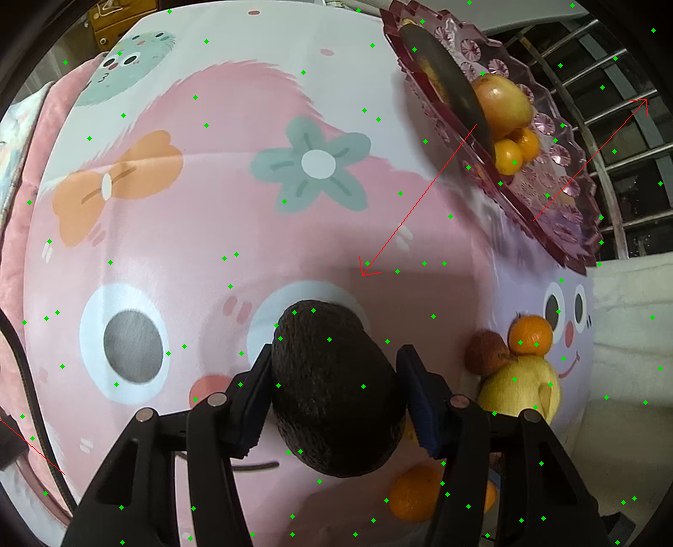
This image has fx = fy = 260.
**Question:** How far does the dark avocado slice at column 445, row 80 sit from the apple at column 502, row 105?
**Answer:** 8.6 centimeters

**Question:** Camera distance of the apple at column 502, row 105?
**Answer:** 13.2 centimeters

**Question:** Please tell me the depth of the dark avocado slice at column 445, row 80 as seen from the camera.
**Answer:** 9.6 centimeters

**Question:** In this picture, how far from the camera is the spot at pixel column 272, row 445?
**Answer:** 12.3 centimeters

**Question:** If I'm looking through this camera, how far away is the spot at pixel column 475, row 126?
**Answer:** 11.3 centimeters

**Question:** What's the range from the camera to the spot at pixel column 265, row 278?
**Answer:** 13.1 centimeters

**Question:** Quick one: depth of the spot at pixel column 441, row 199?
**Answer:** 16.8 centimeters

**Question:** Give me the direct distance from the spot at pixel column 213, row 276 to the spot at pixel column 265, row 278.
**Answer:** 2.8 centimeters

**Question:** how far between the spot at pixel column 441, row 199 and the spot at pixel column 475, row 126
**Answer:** 6.3 centimeters

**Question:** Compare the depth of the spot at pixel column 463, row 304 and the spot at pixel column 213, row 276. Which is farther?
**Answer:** The spot at pixel column 463, row 304

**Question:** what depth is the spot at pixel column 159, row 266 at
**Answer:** 11.5 centimeters

